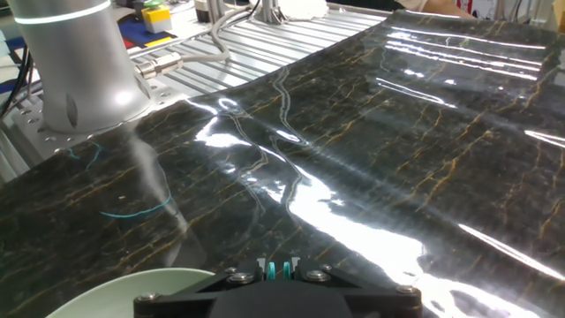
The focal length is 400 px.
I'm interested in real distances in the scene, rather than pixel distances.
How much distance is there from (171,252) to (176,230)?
30 millimetres

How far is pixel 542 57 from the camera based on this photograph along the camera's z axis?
67.5 cm

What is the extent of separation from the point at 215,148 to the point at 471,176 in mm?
309

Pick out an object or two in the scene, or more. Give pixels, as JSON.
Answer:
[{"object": "teal clamp", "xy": [278, 270]}]

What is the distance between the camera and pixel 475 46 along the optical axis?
747 millimetres

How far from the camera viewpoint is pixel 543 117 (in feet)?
1.704

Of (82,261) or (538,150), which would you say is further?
(538,150)

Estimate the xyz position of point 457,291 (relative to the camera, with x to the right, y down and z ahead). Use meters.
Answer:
(0.135, 0.107, 0.315)

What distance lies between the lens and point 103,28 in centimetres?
54.8

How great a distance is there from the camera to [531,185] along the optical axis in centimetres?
41.1

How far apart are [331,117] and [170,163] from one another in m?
0.229

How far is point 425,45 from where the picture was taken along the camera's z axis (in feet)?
2.546

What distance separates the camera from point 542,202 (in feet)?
1.276

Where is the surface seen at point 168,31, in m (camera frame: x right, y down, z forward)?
(-0.380, -0.401, 1.298)

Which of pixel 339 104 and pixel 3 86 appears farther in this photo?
pixel 3 86

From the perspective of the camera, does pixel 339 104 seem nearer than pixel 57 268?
No

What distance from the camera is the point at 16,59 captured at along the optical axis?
1196mm

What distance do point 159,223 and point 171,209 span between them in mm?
21
